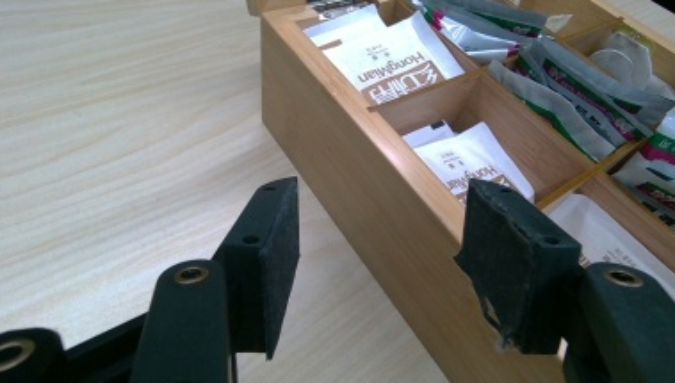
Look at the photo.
Could you estimate how far the surface at column 462, row 300 is from the camera? [centimeters]
14.0

If I'm looking through this camera, how far away is the surface at column 659, row 150? [centimeters]
17.0

Checking: how far is the surface at column 462, row 300 from the surface at column 488, row 8? [centimeters]
16.1

For this image, is the camera closer to the surface at column 583, row 171 or not, when compared with the surface at column 488, row 8?
yes

